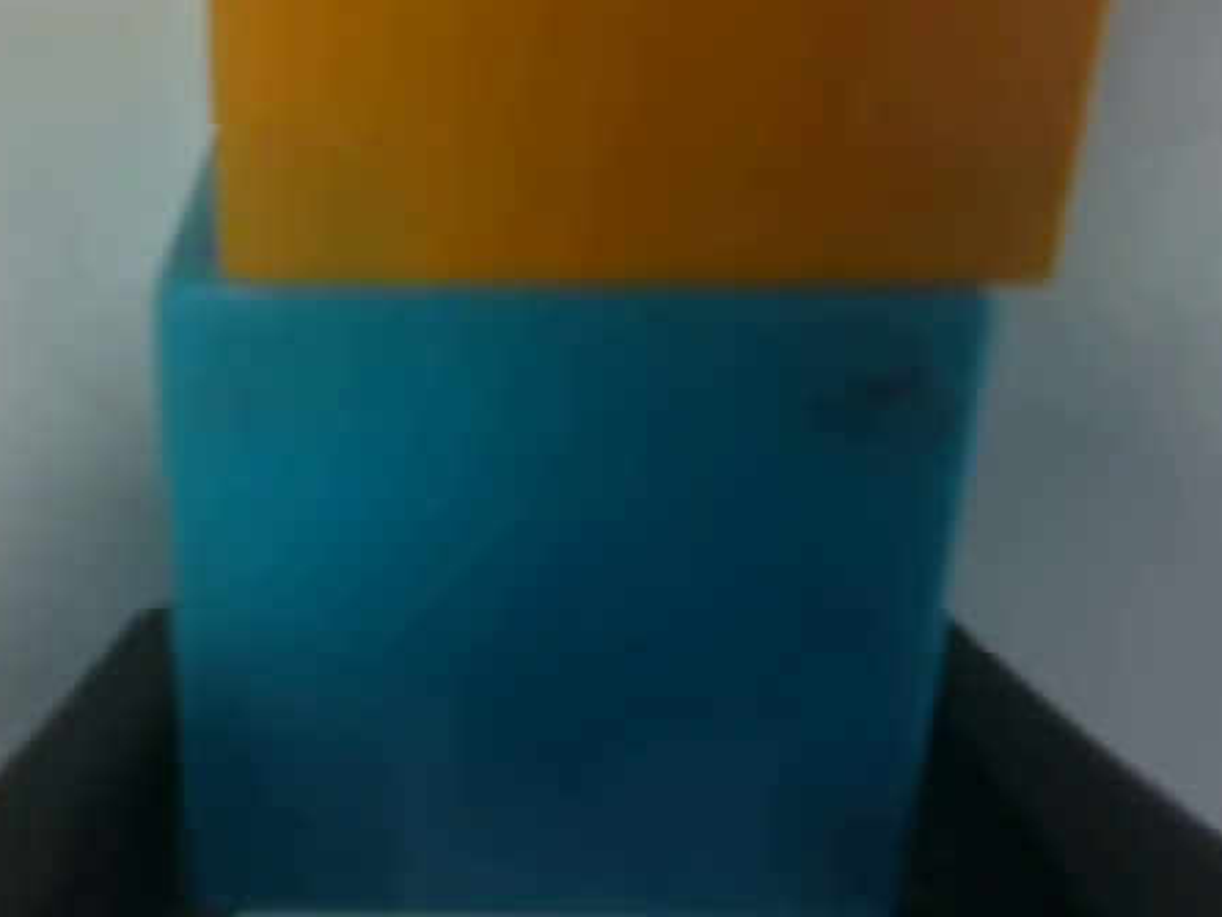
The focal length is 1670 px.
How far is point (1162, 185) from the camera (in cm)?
11.1
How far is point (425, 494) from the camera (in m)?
0.09
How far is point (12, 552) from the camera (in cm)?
12.1
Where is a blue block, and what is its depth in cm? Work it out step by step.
Position in the image: (562, 607)
Edges: (177, 551), (943, 641)
Size in pixels = √((943 − 177)² + (641 − 551)²) = 771 px
Real size ≈ 4.3 cm
Depth = focal length × real size ÷ size in pixels = 1670 × 4.3 ÷ 771 = 9.3 cm
